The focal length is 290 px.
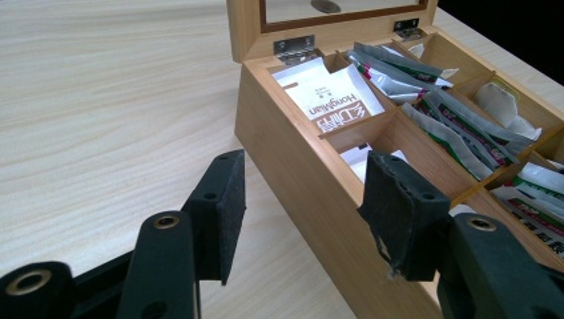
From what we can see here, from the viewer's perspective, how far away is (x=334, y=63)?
0.23m

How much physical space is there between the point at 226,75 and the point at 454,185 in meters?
0.23

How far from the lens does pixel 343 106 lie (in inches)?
7.98

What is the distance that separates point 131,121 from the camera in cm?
24.2

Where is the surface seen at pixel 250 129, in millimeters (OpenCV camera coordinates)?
(-24, -23, 223)

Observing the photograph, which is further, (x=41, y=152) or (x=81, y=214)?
(x=41, y=152)

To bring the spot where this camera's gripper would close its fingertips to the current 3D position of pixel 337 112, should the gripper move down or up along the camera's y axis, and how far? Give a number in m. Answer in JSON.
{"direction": "up", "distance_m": 0.040}

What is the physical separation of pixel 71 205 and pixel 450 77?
1.140 feet

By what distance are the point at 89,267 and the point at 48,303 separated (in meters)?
0.15

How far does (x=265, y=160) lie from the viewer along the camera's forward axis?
0.22m

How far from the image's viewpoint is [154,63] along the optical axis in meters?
0.29

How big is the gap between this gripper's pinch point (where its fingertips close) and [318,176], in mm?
54

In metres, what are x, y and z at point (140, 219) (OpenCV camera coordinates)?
(-0.095, 0.041, 0.193)

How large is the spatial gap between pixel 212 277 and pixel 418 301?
0.10 m

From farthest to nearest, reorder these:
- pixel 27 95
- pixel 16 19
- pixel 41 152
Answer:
pixel 16 19
pixel 27 95
pixel 41 152

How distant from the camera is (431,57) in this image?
0.30 m

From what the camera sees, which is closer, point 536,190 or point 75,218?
point 536,190

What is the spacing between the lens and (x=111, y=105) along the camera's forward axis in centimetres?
24.8

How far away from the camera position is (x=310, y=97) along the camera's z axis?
203 millimetres

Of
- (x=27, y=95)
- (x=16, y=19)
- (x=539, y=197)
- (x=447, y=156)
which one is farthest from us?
(x=16, y=19)

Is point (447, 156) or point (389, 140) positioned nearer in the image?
point (447, 156)

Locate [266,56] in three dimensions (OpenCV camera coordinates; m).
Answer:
(-0.011, -0.075, 0.209)

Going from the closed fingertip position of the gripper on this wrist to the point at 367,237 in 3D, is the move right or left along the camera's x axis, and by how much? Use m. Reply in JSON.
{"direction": "right", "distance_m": 0.034}

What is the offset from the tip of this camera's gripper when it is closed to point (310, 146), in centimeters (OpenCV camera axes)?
(0.6, -1.5, 4.9)

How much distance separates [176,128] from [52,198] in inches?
3.91

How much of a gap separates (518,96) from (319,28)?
184 mm

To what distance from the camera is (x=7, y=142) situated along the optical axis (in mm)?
209
